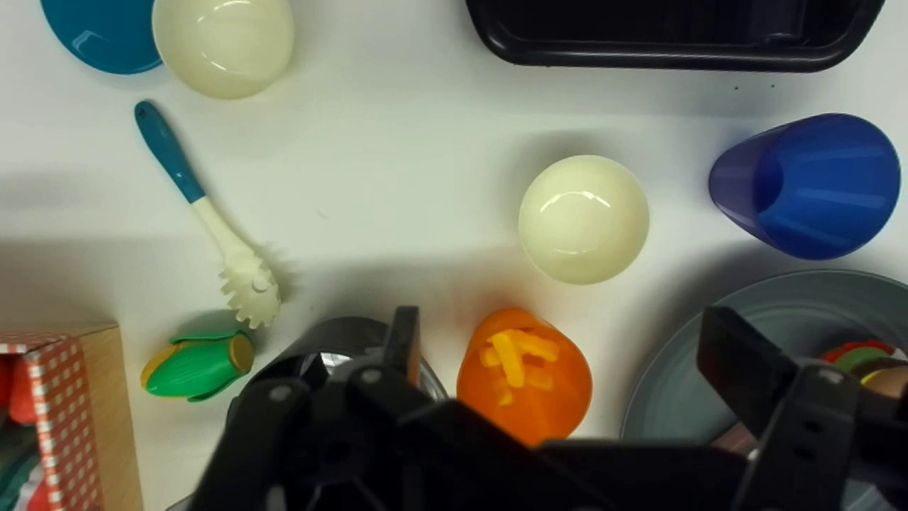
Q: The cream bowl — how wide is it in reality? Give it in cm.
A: Roughly 8.0 cm
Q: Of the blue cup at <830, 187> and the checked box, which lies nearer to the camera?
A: The blue cup
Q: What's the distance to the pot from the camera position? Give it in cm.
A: Roughly 32.1 cm
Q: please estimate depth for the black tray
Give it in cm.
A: Roughly 30.5 cm
